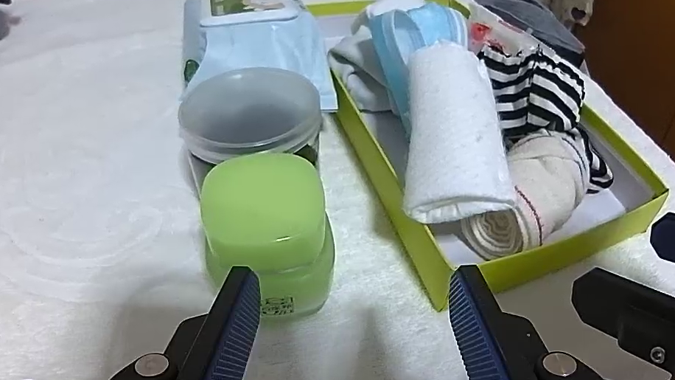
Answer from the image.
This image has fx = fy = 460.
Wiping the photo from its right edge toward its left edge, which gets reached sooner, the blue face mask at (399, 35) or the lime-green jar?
the blue face mask

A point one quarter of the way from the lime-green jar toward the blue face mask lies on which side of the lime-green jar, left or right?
right

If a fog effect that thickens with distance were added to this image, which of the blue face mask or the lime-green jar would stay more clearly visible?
the lime-green jar

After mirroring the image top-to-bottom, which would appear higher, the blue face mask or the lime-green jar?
the lime-green jar

